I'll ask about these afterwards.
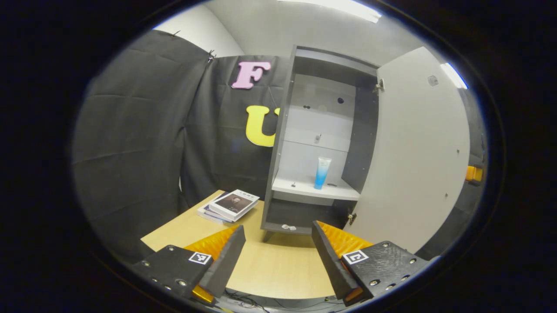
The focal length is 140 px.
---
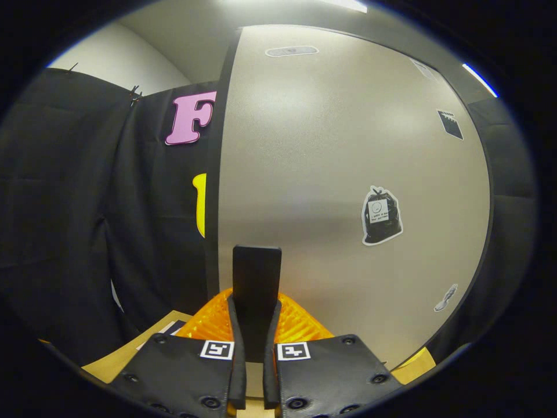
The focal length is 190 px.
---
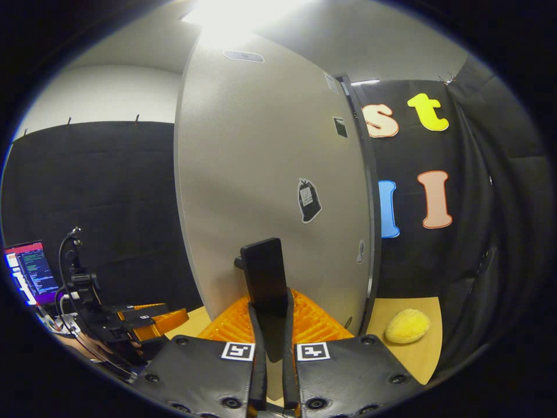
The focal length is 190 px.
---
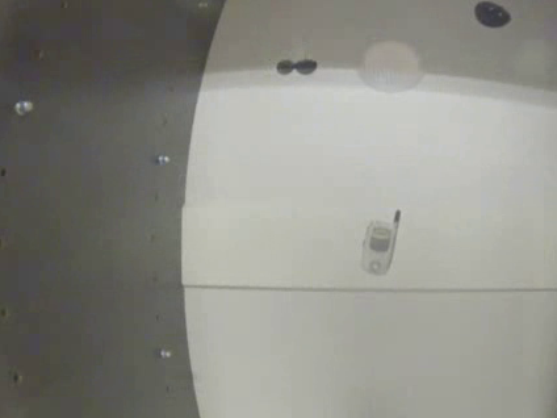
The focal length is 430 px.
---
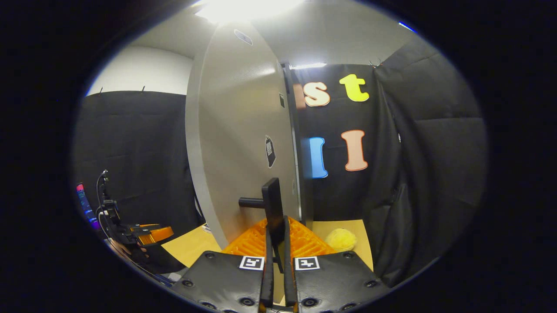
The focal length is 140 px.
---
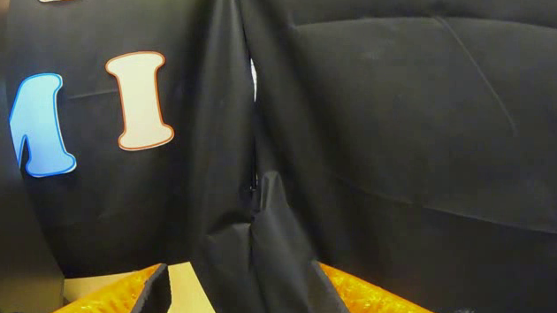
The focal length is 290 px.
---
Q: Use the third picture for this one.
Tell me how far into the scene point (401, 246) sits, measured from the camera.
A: ~28in
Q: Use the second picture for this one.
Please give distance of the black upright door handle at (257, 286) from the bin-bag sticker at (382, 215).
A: ~4in
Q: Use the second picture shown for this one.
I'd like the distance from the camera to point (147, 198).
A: ~29in
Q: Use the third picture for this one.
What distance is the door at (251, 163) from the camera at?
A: ~6in
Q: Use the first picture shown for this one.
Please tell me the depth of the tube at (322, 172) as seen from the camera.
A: ~20in
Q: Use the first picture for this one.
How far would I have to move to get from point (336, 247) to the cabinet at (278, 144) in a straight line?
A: ~15in
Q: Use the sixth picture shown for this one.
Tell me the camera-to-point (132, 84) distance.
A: ~27in
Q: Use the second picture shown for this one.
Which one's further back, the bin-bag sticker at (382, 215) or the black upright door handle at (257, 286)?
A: the bin-bag sticker
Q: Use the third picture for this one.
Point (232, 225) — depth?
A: ~5in
